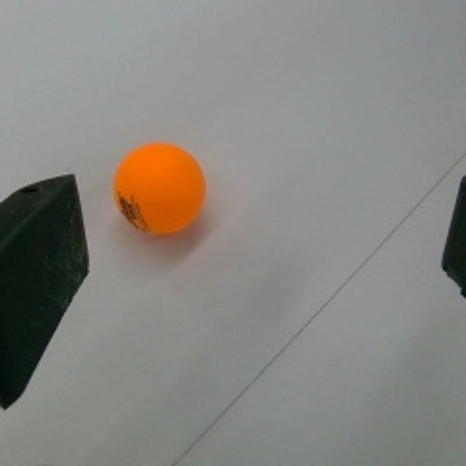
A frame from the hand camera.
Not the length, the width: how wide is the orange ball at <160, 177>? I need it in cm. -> 3.8 centimetres
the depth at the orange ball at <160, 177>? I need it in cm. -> 17.0 centimetres
